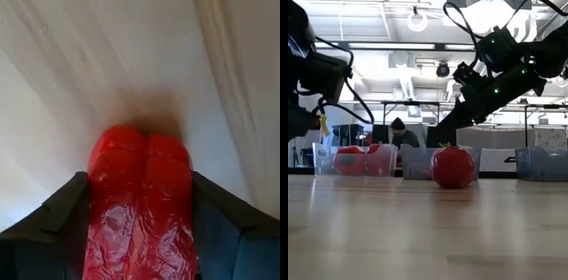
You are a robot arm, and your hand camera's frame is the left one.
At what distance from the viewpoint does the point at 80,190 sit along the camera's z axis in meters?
0.083

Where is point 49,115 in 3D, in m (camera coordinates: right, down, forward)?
(-0.047, -0.013, 0.127)

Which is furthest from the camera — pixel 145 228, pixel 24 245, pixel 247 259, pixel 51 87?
pixel 51 87

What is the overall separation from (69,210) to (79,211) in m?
0.010

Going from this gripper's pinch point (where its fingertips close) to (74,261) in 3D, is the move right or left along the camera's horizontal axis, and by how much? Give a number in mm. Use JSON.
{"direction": "left", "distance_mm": 19}

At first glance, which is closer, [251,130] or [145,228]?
[145,228]

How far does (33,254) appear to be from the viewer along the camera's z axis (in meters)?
0.044

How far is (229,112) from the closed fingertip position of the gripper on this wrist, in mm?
54

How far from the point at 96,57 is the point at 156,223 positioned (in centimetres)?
7.0

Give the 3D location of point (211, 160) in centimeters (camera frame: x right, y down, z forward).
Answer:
(3.9, 1.1, 14.3)

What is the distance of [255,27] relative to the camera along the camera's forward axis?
0.093m

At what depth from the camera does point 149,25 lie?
94mm

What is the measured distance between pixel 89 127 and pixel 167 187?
0.057 metres

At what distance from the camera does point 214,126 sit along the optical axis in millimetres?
126

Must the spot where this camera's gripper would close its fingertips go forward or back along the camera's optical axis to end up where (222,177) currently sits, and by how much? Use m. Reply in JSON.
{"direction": "forward", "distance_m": 0.042}

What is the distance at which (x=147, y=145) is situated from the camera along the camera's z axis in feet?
0.359

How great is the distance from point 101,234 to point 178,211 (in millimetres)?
30

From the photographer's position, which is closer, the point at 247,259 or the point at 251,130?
the point at 247,259

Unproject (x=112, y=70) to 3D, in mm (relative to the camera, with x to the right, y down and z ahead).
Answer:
(-12, -30, 108)

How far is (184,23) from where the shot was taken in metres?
0.093

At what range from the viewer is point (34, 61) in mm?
106

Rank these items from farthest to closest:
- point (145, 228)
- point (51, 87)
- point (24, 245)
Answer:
point (51, 87) > point (145, 228) > point (24, 245)

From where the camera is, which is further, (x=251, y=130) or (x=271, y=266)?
(x=251, y=130)

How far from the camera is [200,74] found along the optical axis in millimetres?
107

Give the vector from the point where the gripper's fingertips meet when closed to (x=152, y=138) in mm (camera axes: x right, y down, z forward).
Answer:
(6, -21, 3)

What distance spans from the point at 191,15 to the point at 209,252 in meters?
0.080
